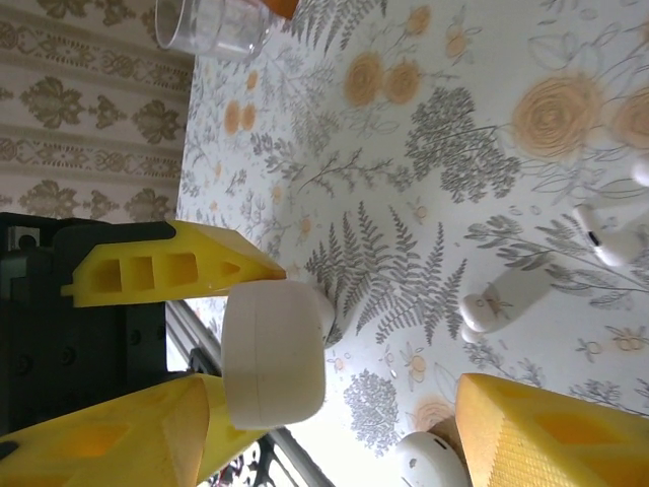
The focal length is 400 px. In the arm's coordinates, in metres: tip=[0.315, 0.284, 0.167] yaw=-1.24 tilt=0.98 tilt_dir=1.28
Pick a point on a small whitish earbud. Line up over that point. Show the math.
Small whitish earbud: pixel (616, 249)
Spot straight below the gripper: (574, 326)
Gap right in the image: about 0.022 m
Gap up in the image: about 0.036 m
Image right, in the arm's axes = (cos(yaw), sin(yaw)) = (cos(-1.24), sin(-1.24)) = (0.325, -0.946)
Image up, in the arm's axes = (-sin(yaw), cos(yaw)) = (0.946, 0.325)
Move = gap right * image right + gap up * image up = 0.022 * (0.325, -0.946) + 0.036 * (0.946, 0.325) = (0.041, -0.009) m
Target = tip + move = (0.315, 0.284) + (0.041, -0.009) = (0.356, 0.275) m
Length of the move = sqrt(0.041^2 + (-0.009)^2) = 0.042 m
Lined up already (within 0.02 m)? 0.042 >= 0.02, so no
